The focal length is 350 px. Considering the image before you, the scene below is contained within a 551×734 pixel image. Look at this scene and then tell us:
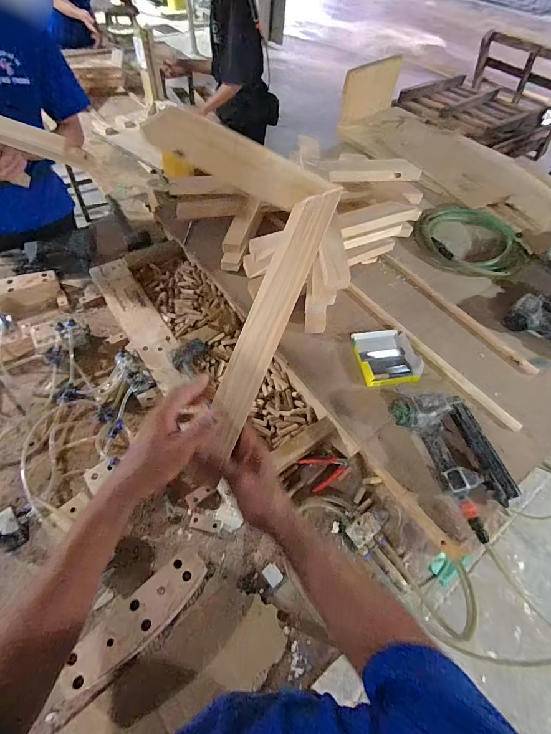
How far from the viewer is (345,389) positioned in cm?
80.0

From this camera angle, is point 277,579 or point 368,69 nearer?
point 277,579

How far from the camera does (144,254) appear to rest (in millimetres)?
1101

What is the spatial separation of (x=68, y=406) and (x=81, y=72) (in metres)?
1.98

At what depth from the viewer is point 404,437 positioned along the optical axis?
0.74 m

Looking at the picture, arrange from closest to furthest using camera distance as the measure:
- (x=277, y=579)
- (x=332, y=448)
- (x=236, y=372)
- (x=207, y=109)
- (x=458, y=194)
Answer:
(x=236, y=372) < (x=277, y=579) < (x=332, y=448) < (x=458, y=194) < (x=207, y=109)

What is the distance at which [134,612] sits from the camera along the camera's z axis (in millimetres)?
612

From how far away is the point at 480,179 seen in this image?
1246 mm

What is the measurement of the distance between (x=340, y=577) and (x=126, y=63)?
2.60m

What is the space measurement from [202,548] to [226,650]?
6.51 inches

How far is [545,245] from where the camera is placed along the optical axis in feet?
3.46

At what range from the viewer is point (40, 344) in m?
0.86

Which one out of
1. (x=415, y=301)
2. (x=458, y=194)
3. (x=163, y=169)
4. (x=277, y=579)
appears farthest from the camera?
(x=163, y=169)

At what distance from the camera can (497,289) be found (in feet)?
3.32

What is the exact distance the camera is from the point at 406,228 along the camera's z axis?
1109 millimetres

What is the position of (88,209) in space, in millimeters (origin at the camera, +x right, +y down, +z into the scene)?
(-1311, -1107, 2353)

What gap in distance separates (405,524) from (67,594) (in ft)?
2.12

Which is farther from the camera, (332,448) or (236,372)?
(332,448)

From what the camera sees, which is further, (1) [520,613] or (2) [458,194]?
(1) [520,613]

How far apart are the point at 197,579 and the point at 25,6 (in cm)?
130.5

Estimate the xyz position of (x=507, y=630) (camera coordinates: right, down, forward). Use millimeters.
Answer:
(863, 978, 1412)

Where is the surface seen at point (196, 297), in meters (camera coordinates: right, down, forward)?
(-0.228, -0.202, 0.988)

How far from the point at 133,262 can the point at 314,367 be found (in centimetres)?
67.7
